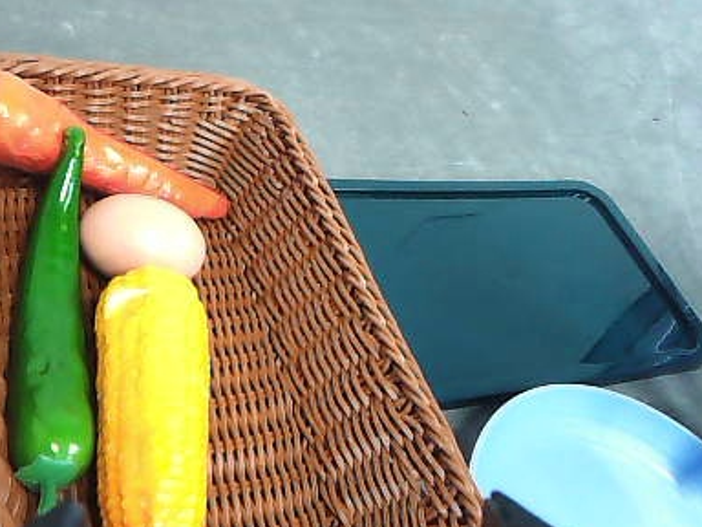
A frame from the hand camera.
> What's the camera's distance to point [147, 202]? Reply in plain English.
The estimated depth of point [147, 202] from the camera is 15.3 in.
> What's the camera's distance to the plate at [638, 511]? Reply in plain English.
The estimated depth of the plate at [638, 511] from the camera is 18.2 in.
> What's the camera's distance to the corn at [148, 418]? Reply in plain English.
The estimated depth of the corn at [148, 418] from the camera is 12.2 in.
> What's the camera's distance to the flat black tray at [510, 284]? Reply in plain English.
The estimated depth of the flat black tray at [510, 284] from the camera is 21.6 in.
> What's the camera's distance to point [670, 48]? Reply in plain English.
The estimated depth of point [670, 48] from the camera is 36.6 in.
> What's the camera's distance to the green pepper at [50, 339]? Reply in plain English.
The estimated depth of the green pepper at [50, 339] from the camera is 13.1 in.
